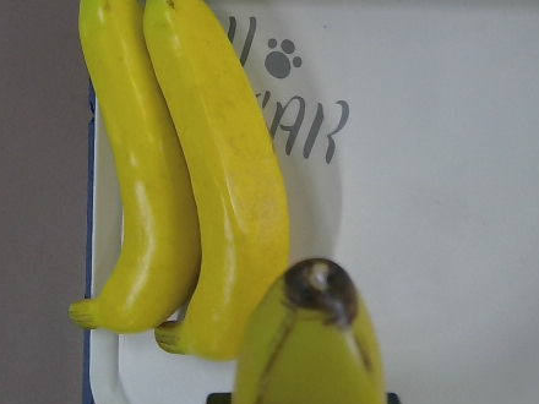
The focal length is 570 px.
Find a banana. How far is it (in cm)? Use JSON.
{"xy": [240, 194], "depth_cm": 24.8}
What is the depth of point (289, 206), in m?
0.275
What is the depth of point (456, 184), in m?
0.231
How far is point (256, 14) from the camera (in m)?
0.276
